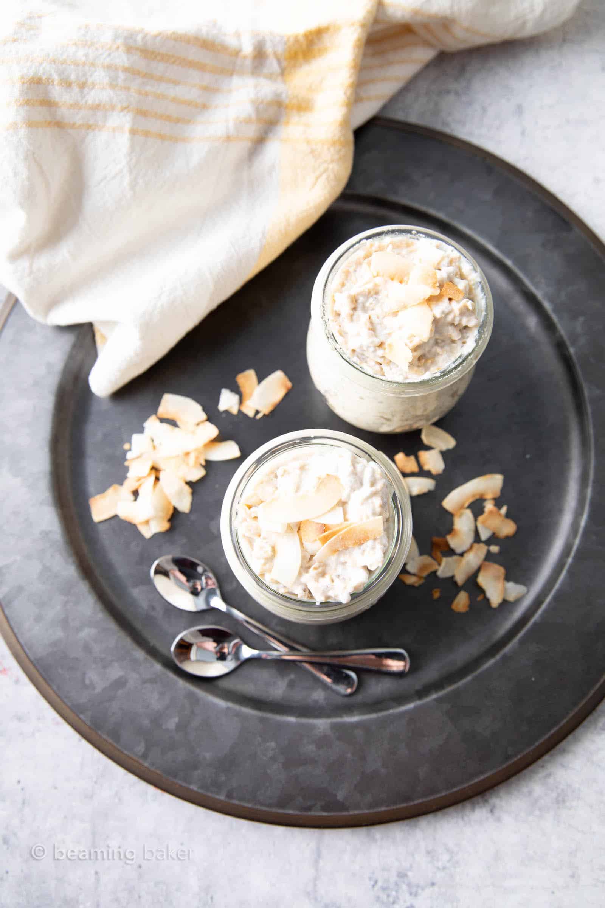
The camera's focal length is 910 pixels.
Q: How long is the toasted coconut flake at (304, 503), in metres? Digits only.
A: 0.033
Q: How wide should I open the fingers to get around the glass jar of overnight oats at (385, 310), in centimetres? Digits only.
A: 7.5
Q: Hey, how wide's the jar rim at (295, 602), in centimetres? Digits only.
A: 8.1
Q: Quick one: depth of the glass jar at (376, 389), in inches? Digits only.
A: 15.2
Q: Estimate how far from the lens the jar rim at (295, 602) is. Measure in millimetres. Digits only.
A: 369
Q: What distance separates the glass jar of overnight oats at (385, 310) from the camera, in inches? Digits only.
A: 15.0
